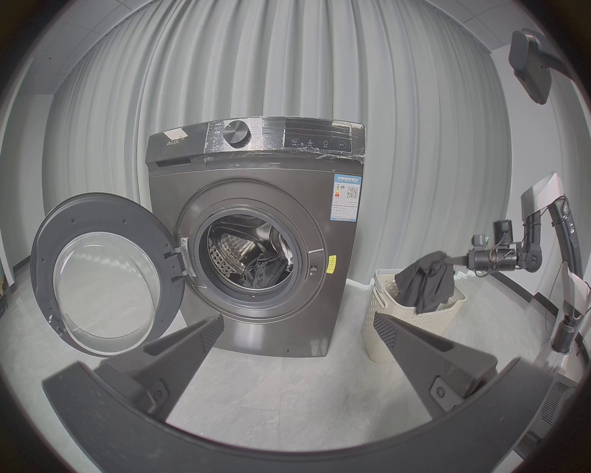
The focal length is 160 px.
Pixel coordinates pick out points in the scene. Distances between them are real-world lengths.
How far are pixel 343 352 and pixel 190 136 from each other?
0.97 meters

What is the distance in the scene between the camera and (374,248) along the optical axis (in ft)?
3.32

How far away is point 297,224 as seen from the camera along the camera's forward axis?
1.314 feet

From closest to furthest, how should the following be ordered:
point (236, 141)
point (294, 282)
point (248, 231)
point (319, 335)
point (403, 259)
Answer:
point (236, 141)
point (294, 282)
point (319, 335)
point (248, 231)
point (403, 259)

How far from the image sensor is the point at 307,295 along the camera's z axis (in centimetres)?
46.8

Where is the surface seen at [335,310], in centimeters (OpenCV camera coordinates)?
(13.0, 24.2, 48.3)

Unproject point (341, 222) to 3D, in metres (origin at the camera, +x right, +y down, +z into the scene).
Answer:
(0.115, -0.033, 0.388)

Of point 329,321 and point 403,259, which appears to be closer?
point 329,321

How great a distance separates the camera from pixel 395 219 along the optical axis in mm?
968

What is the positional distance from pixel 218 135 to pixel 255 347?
28.75 inches

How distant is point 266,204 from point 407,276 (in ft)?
1.63

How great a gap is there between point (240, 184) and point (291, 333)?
516 millimetres

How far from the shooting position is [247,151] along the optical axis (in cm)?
32.6

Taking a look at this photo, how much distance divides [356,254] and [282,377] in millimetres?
872

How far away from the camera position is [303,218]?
39.2cm

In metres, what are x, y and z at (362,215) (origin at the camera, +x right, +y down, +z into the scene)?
(0.440, -0.132, 0.996)

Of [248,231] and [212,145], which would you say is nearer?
[212,145]

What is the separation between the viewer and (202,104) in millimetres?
714

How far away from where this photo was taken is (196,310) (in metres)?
0.50

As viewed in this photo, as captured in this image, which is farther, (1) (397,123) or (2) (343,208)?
(1) (397,123)

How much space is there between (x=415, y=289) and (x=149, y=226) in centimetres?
78.3

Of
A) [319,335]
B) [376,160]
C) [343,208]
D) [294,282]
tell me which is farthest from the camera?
[376,160]

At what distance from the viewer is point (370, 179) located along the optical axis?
91.5 cm
